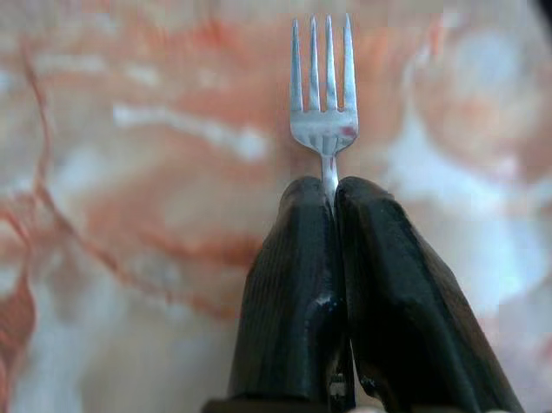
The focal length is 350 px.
the fork at (324, 126) range from camera - 5.1 in
foreground pick, the spot at (428, 147) vs the spot at (83, 331) - The spot at (83, 331)
larger camera distance the spot at (120, 93) or the spot at (489, 159) - The spot at (120, 93)
the spot at (275, 60) observed depth - 6.4 in
camera-to-spot at (100, 253) distance - 4.5 in
sensor-to-spot at (69, 31) distance - 7.3 in
